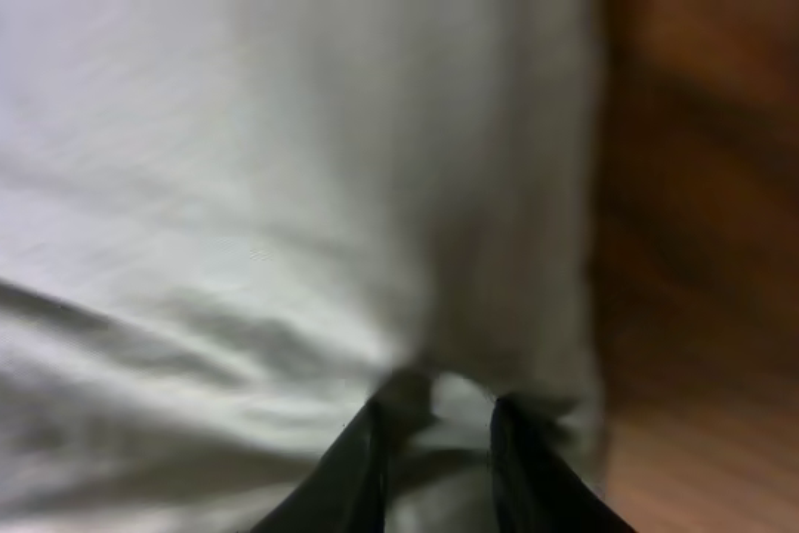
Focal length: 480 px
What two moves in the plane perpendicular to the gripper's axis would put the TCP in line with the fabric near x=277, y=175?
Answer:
Move 2.9 centimeters left and 4.9 centimeters up.
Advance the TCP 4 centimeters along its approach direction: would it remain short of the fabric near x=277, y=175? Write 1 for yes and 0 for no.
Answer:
0
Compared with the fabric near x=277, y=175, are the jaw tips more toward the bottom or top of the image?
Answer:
The jaw tips are closer to the bottom edge than the fabric near x=277, y=175.
